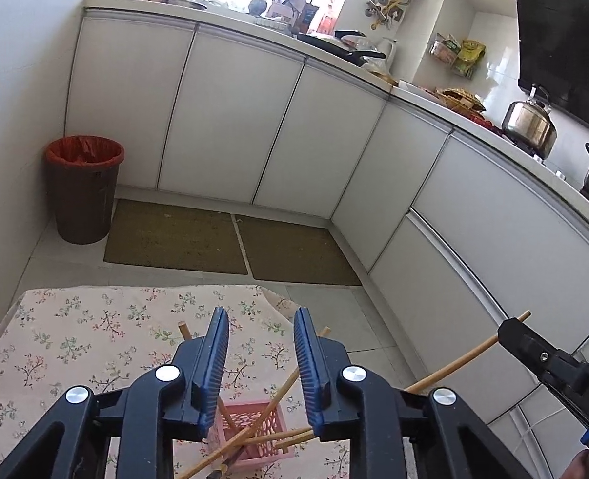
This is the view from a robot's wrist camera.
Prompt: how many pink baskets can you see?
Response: there is one pink basket.

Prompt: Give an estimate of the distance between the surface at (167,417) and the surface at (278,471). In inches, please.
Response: 14.8 in

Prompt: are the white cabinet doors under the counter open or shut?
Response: the white cabinet doors are shut.

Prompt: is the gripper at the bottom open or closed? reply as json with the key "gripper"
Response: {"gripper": "open"}

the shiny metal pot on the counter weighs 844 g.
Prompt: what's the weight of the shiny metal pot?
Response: the shiny metal pot weighs 844 g.

